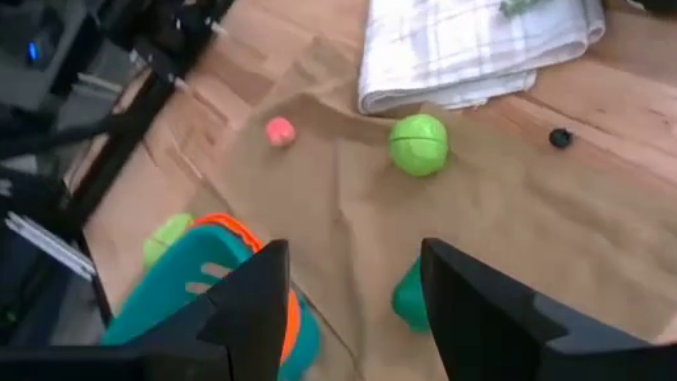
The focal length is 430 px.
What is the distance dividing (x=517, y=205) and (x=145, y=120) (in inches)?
23.55

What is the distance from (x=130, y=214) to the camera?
0.64 m

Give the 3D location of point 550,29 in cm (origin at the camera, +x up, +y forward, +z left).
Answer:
(12.8, 34.4, -16.7)

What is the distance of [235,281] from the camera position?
0.08m

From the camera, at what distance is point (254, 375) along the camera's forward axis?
7.2cm

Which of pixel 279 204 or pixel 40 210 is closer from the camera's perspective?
pixel 279 204

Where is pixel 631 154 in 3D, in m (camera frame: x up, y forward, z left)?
(0.025, 0.302, -0.201)

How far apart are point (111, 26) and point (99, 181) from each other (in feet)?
0.86

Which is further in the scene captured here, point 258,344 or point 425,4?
point 425,4

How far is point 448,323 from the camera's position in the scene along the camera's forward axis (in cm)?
9.0

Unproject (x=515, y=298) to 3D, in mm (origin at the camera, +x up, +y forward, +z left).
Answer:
(-18, 74, -30)

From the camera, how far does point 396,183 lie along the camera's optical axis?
0.40 metres

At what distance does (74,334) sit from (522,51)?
2.385 ft

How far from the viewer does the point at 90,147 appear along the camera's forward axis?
765 mm

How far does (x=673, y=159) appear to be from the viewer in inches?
11.33

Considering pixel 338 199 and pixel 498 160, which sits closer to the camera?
pixel 498 160

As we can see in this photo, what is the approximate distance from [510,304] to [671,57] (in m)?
0.33

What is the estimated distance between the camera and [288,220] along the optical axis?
45.6cm

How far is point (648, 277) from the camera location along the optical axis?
275 mm

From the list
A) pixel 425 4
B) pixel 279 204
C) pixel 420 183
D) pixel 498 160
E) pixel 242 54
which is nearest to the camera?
pixel 498 160

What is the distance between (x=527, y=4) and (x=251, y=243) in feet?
1.00

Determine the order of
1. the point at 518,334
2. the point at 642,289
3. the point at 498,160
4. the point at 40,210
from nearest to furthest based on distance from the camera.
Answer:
the point at 518,334 < the point at 642,289 < the point at 498,160 < the point at 40,210

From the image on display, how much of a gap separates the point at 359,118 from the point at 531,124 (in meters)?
0.16
